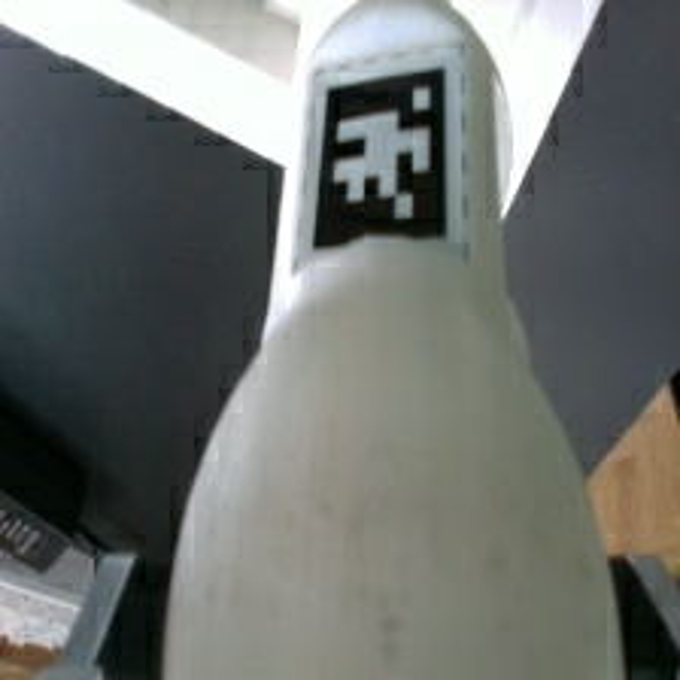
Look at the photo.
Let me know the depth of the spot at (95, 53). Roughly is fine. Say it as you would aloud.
seventeen centimetres
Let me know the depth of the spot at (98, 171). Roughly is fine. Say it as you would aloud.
twenty-three centimetres
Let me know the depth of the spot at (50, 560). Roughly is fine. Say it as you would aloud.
thirty-five centimetres
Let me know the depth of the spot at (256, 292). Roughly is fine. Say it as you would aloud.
twenty-six centimetres
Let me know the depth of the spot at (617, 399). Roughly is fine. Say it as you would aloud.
twenty-nine centimetres
